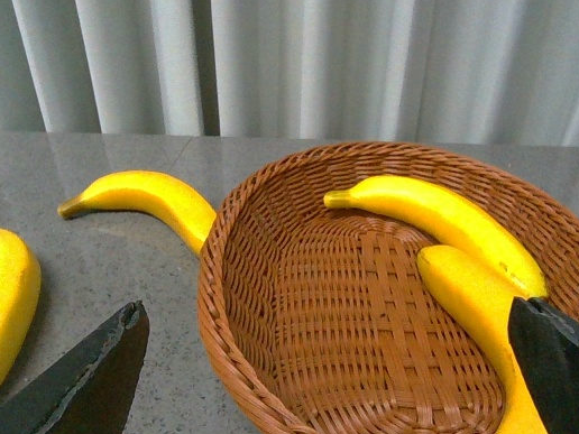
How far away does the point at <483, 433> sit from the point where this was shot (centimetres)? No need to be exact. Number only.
23
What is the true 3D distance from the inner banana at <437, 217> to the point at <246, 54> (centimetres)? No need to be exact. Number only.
36
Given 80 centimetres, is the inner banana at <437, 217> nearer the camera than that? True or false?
true
